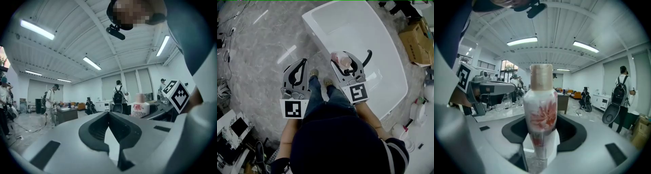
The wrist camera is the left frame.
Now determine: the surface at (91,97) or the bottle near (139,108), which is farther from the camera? the surface at (91,97)
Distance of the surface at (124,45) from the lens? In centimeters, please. about 172.6 centimeters
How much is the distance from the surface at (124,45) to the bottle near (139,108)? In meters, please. about 2.449 meters
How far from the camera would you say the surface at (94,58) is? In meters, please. about 2.366 meters
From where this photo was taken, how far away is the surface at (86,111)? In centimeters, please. about 286.4 centimeters
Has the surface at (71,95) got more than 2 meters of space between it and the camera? yes
